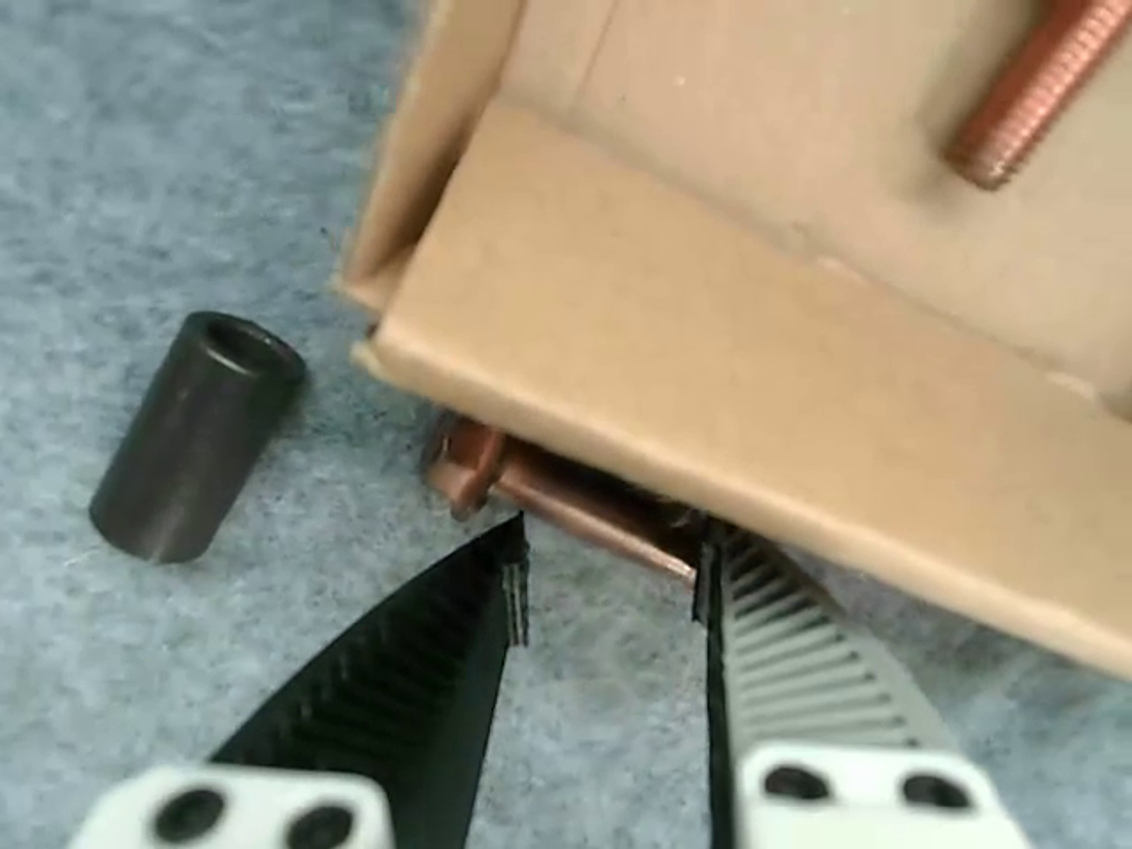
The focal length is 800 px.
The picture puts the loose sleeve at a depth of 10.9cm.
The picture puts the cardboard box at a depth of 8.3cm.
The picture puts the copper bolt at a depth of 12.2cm.
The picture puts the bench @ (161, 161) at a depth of 11.1cm.
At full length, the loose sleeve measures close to 3.7cm.
